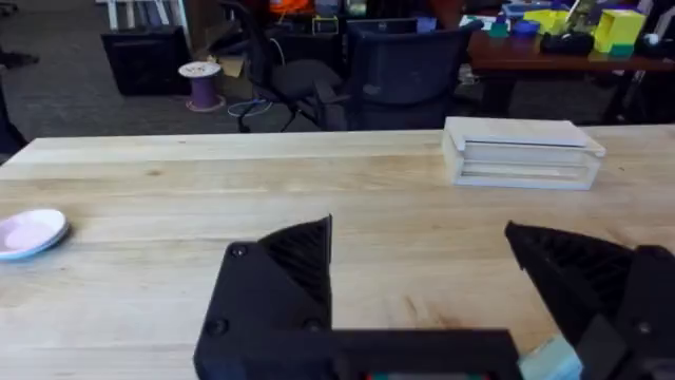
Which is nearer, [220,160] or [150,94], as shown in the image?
[220,160]

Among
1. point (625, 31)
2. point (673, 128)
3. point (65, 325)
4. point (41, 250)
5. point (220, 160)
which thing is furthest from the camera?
point (625, 31)

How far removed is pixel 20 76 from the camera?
3.275 metres

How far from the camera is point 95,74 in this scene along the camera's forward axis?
10.821 feet

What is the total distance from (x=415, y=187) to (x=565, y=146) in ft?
0.700

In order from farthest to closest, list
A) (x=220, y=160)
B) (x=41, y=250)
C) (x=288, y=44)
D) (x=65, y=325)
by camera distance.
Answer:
(x=288, y=44)
(x=220, y=160)
(x=41, y=250)
(x=65, y=325)

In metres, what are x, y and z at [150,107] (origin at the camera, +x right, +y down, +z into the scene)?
(-1.313, -0.621, 2.742)

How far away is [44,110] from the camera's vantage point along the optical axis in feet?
9.003

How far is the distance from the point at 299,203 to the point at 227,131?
1.995m

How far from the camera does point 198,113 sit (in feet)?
8.633

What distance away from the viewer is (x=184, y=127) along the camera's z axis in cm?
247.2

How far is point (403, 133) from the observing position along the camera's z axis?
63.6cm

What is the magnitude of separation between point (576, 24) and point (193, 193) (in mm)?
1658

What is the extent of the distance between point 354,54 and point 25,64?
12.179ft

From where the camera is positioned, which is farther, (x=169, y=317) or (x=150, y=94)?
(x=150, y=94)

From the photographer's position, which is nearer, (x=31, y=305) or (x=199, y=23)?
(x=31, y=305)

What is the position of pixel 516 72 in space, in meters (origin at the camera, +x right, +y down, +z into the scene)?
(0.690, -0.463, 1.459)

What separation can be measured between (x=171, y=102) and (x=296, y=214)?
267.6 cm

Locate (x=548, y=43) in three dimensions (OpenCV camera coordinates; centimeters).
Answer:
(79.9, -56.0, 143.1)

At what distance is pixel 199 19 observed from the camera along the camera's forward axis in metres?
3.024

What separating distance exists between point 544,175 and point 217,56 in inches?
108.37

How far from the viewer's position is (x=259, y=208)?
48.7 cm

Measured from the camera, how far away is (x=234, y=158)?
587 mm
